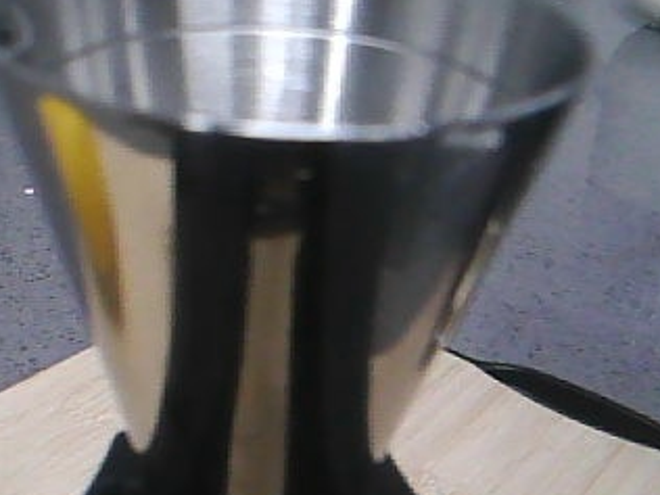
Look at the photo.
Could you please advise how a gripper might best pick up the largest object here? Gently grip its rim or sides
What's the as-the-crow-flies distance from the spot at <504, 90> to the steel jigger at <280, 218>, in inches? 1.4 inches
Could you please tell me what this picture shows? A slightly blurry close-up shows a shiny, flared metal cup above a pale wooden board, with a speckled grey surface behind it.
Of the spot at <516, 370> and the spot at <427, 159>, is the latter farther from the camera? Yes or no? no
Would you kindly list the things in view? Shiny metal cup, pale wooden board, dark strip, speckled grey surface
